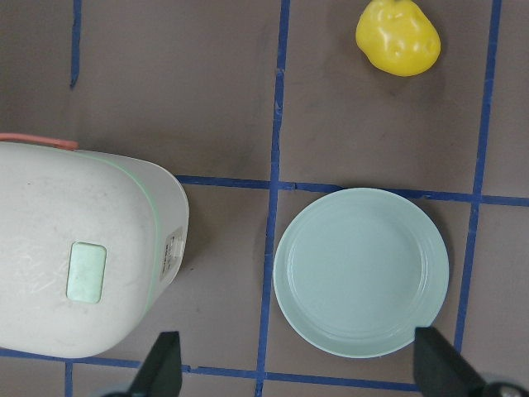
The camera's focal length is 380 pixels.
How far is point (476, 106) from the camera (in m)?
0.44
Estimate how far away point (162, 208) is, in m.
0.34
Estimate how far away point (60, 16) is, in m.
0.45
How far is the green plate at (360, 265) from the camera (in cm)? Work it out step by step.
Real size ≈ 20.3 cm
Opposite edges: (274, 273), (448, 273)
Size in the image = 448 - 274 = 174 px
Distance from the camera = focal length × real size / size in the image = 380 × 20.3 / 174 = 44.3 cm
